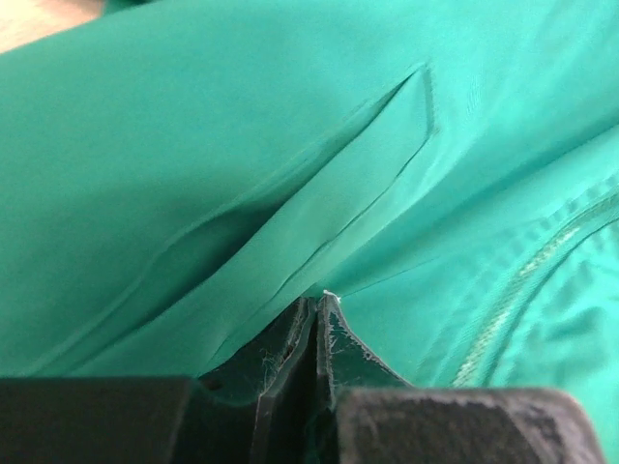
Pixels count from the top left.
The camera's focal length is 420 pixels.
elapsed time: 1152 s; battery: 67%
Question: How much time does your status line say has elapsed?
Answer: The elapsed time is 1152 s.

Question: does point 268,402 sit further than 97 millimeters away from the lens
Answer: Nope

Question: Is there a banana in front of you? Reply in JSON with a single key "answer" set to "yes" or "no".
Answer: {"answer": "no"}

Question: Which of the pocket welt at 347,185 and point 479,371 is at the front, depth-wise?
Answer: The pocket welt at 347,185

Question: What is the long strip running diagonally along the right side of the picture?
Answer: It looks like a zipper on a green garment.

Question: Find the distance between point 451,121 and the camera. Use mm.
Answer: ~167 millimeters

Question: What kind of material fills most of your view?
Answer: Green fabric

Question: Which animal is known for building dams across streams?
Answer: Beavers are known for building dams across streams.

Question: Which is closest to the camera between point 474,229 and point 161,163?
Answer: Point 161,163

